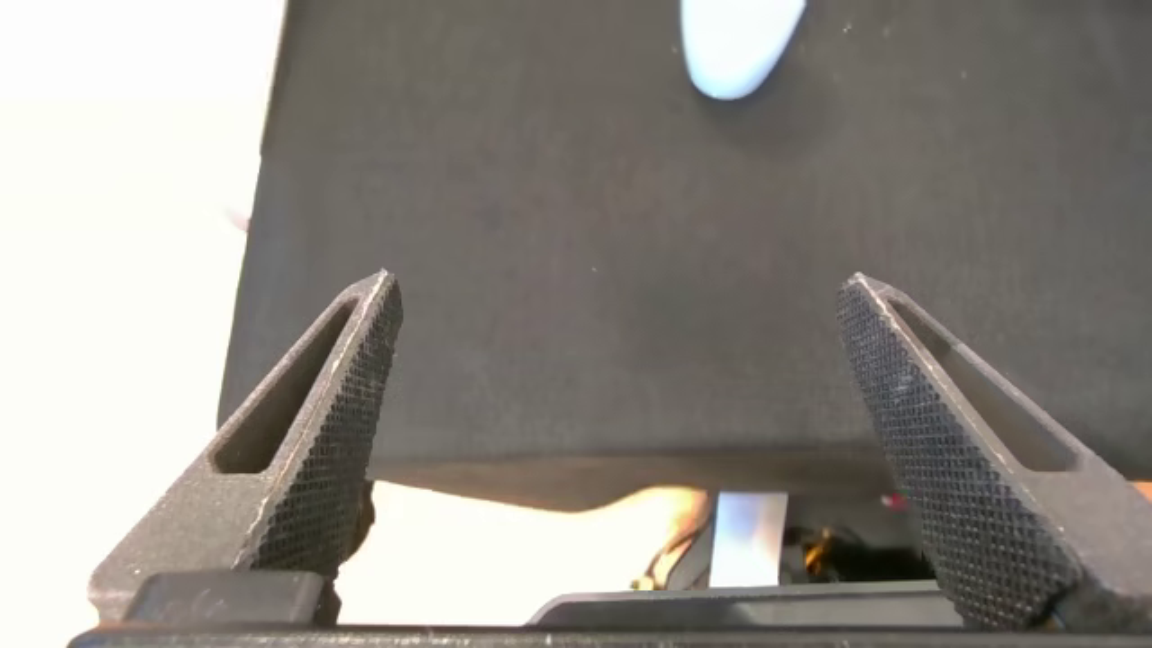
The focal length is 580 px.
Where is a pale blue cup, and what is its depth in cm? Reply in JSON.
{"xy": [738, 44], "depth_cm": 33.3}
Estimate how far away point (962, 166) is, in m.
0.360
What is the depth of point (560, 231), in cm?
37.7
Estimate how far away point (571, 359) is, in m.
0.346
